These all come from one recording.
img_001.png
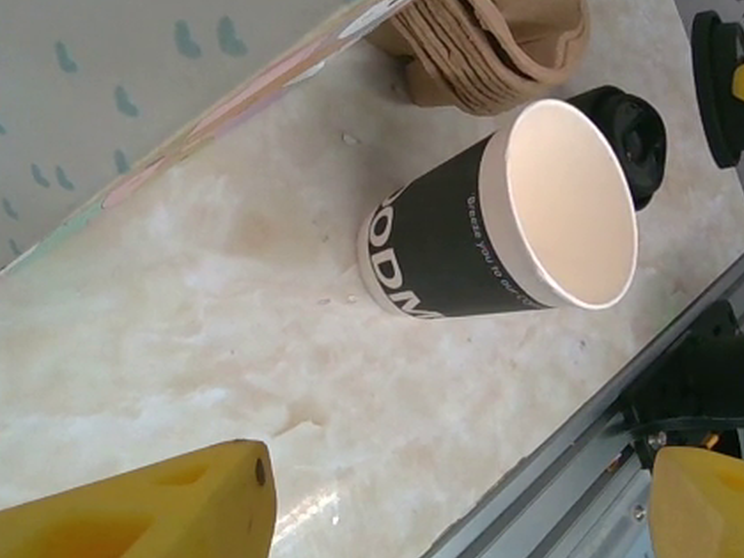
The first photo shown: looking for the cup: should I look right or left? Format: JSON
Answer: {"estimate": "right"}
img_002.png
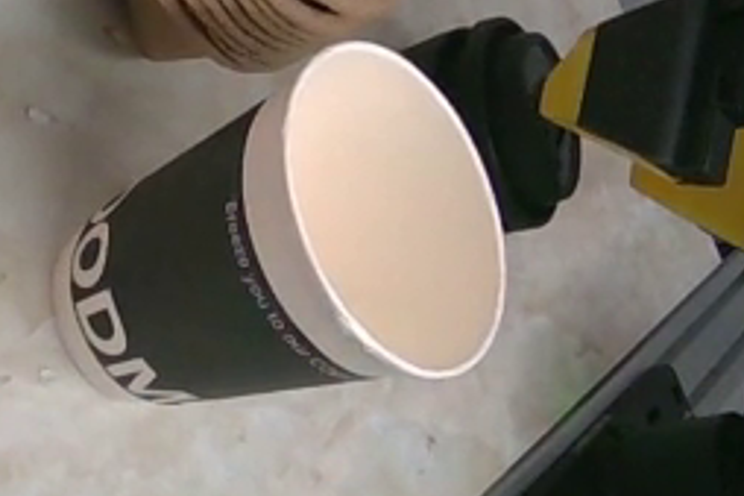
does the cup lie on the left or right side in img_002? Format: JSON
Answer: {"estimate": "left"}
